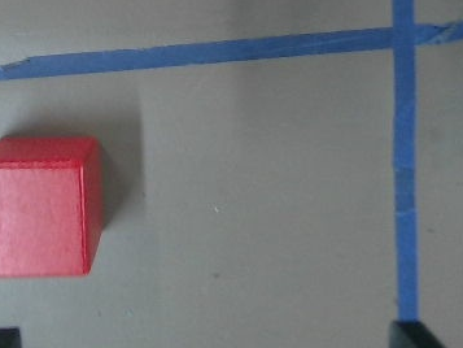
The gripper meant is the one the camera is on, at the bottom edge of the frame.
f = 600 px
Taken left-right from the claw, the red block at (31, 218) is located six centimetres left.
